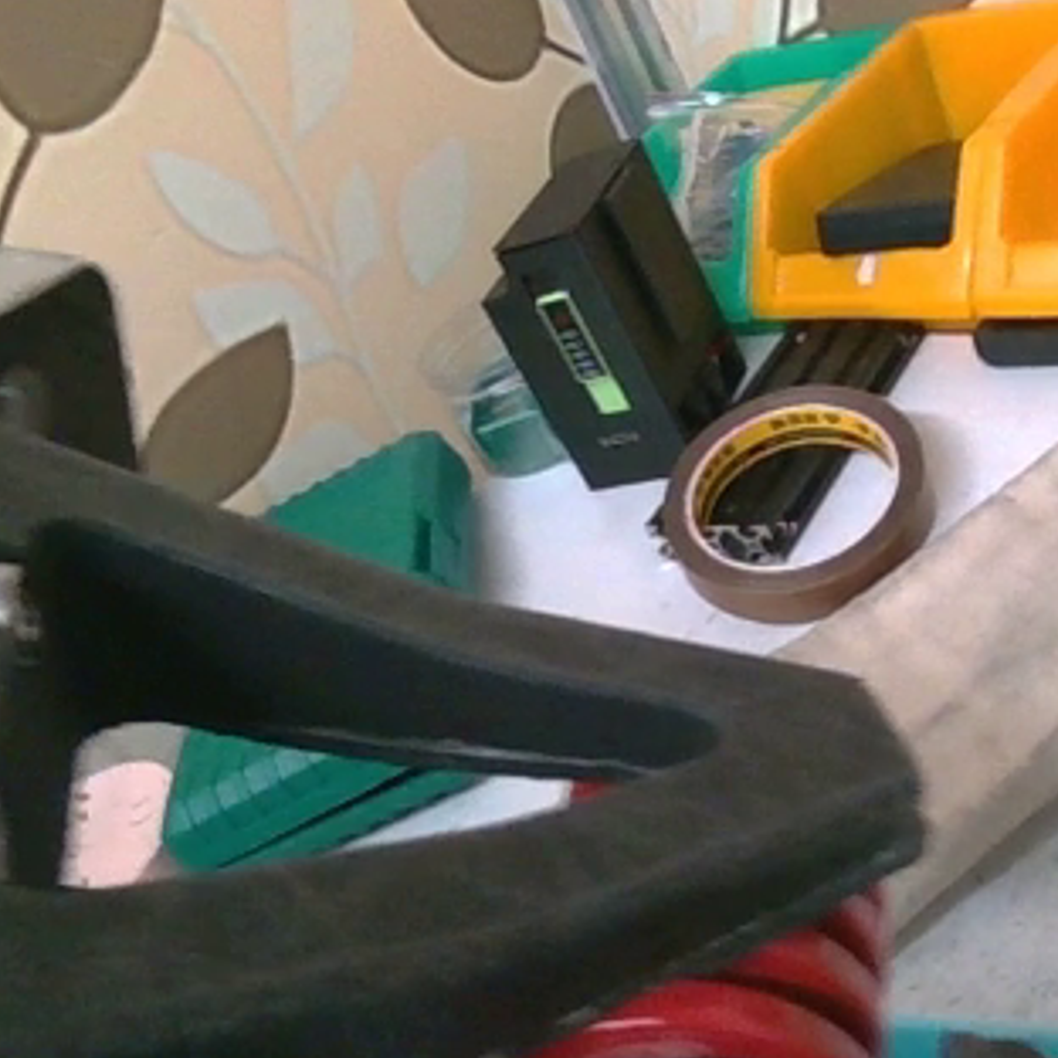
A grasp on the brown tape roll requires a jaw opening of about 97 millimeters.
